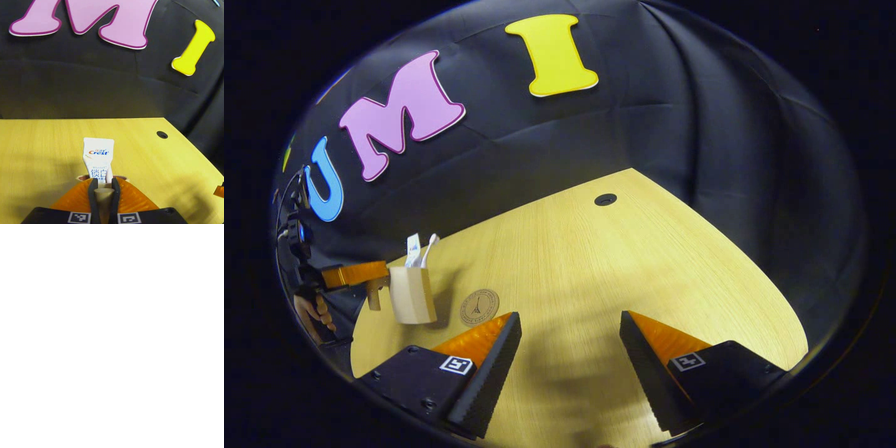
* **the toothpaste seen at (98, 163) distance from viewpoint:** 14.8cm.
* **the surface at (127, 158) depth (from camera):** 37.9cm.
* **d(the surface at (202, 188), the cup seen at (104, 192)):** 42.8cm.
